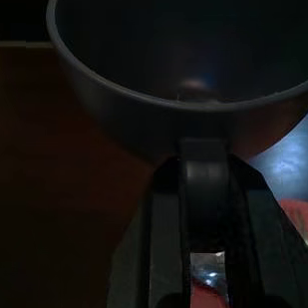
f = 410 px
Range to the black bowl at (199, 31) (millimetres)? Number only. -> 167
100 millimeters — is pixel (300, 291) closer than that to the camera? -> yes
Give me the depth of pixel (157, 210). Answer in millimetres. Number only. -> 81
Does pixel (121, 103) appear closer to the camera than pixel (298, 244) in this picture? -> no
Work out how far pixel (157, 210) is from pixel (307, 183). Answer in millimetres. Number only. -> 302
What's the as-the-crow-flies distance from pixel (300, 291) to the black bowl at (199, 31) (millimetres)? Number only. -> 123
How much distance lies between pixel (298, 244) and pixel (134, 50), point to point (millimetres)? Number only. -> 112
